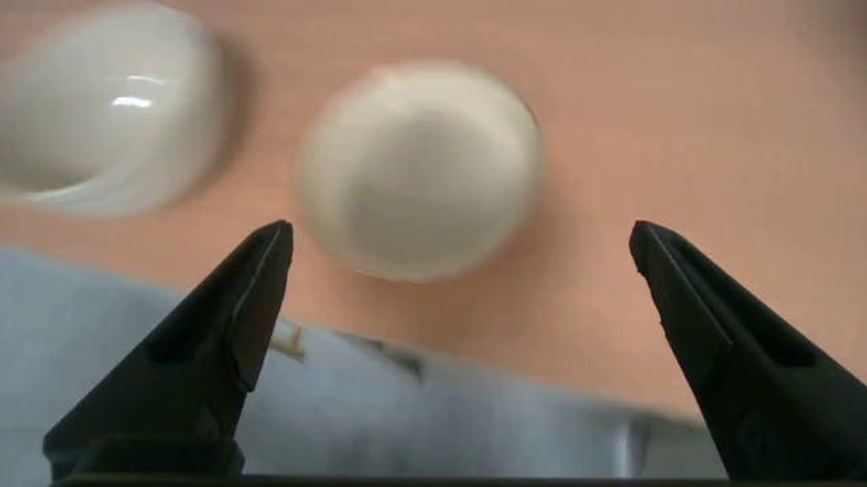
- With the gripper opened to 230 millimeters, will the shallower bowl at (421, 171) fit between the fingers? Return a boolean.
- true
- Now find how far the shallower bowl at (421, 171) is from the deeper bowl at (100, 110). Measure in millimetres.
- 234 millimeters
